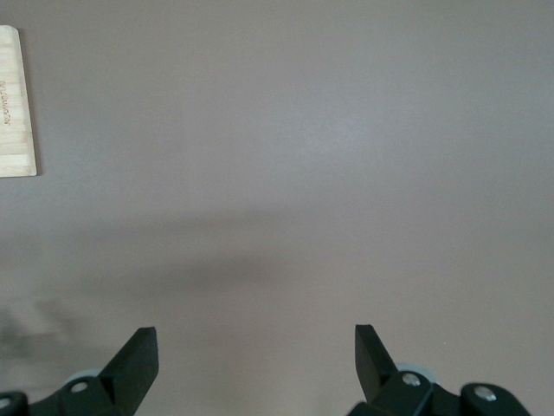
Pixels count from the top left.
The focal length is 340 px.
- What's the camera depth reading for the spot at pixel column 470, row 106? Tell me briefly.
- Close to 557 mm.
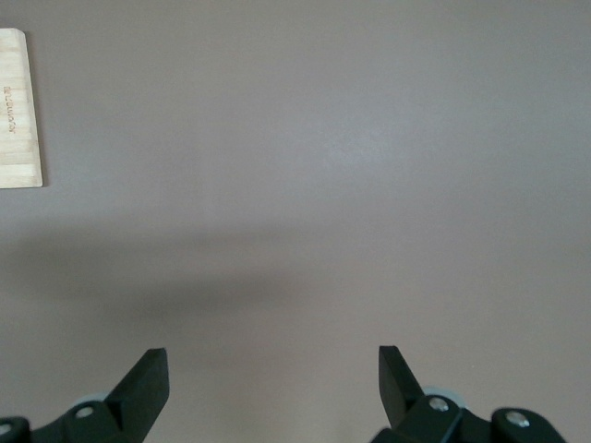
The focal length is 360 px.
- What's the camera depth reading for the spot at pixel column 409, row 255? Tell me briefly.
- Close to 590 mm.
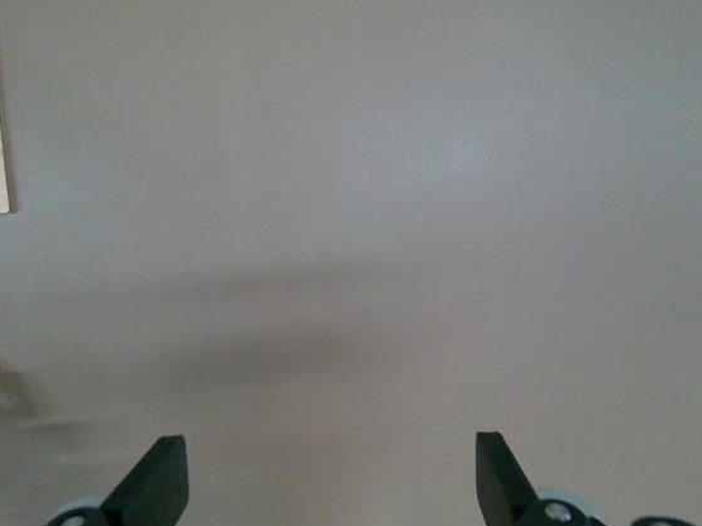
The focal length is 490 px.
- What's the camera depth reading for the spot at pixel column 530, row 209? Tell me briefly.
- Close to 566 mm.
